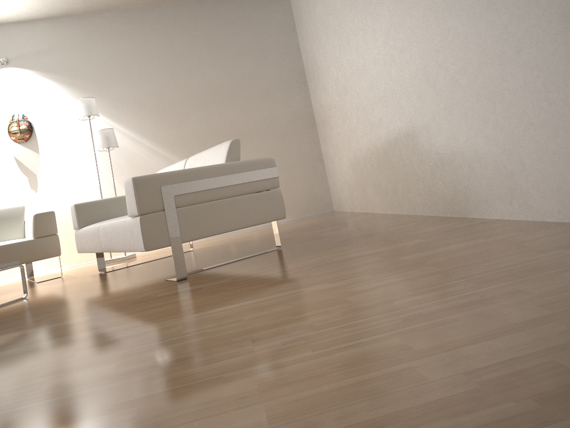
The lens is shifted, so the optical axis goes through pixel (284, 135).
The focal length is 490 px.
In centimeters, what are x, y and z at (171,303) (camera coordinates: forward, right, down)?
(196, -46, 67)

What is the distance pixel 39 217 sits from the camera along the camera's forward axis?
4138 mm

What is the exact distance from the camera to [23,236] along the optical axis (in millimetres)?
4577

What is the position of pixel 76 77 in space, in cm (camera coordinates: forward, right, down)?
(553, -236, -67)

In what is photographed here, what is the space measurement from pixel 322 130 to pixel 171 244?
3319 mm

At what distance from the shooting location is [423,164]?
3180 mm

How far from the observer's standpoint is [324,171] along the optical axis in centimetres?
579

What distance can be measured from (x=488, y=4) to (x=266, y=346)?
1817 millimetres

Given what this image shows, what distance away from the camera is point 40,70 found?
5480mm

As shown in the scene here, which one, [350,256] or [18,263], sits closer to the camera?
[350,256]

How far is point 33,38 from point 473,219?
5.07 m

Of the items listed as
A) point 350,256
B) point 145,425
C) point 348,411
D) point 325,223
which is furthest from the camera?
point 325,223

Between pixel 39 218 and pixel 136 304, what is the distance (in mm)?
2477

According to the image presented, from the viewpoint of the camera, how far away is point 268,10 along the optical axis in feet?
19.6

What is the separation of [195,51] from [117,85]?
0.97m

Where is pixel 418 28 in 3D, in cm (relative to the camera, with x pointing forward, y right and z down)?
(292, 80, -64)

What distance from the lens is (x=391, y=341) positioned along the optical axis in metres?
1.03

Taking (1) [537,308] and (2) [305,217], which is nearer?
(1) [537,308]

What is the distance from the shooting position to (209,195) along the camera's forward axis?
2.73 m

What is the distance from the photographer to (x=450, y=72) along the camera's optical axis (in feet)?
8.71

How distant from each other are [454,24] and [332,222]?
2.20 meters

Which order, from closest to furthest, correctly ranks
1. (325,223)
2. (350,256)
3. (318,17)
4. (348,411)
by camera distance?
(348,411) → (350,256) → (325,223) → (318,17)

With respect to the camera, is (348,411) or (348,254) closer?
(348,411)
